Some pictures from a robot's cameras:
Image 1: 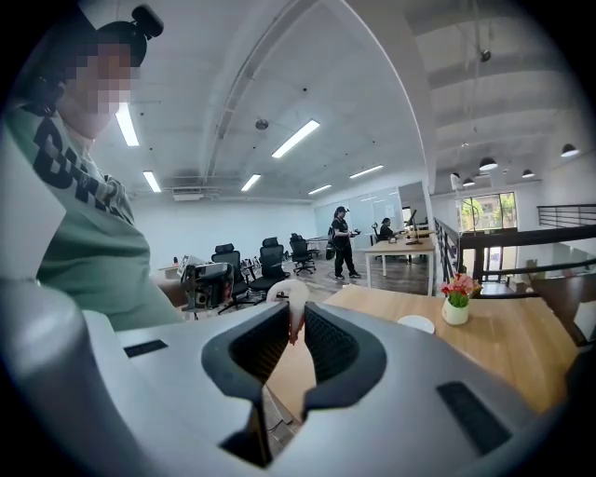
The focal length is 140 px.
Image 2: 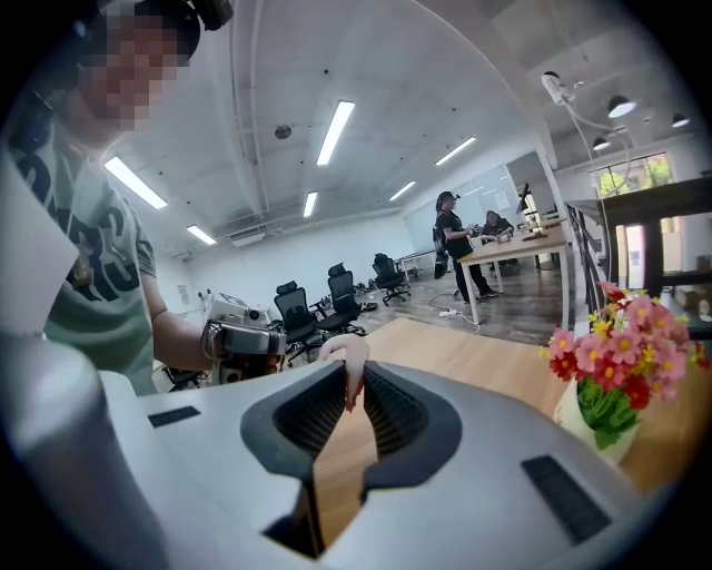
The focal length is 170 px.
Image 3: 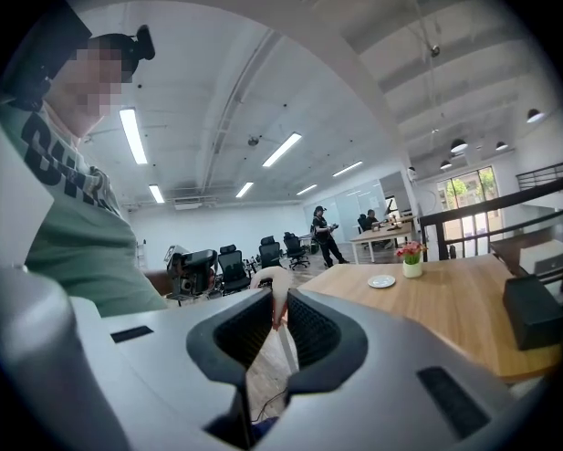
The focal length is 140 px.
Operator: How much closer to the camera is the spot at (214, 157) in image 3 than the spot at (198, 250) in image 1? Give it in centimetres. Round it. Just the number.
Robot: 109
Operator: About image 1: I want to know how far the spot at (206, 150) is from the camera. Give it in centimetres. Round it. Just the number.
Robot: 257
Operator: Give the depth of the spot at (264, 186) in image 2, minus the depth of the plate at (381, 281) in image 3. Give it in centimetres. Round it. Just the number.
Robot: 246
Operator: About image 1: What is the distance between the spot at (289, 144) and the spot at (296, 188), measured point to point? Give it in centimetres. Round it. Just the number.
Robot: 405
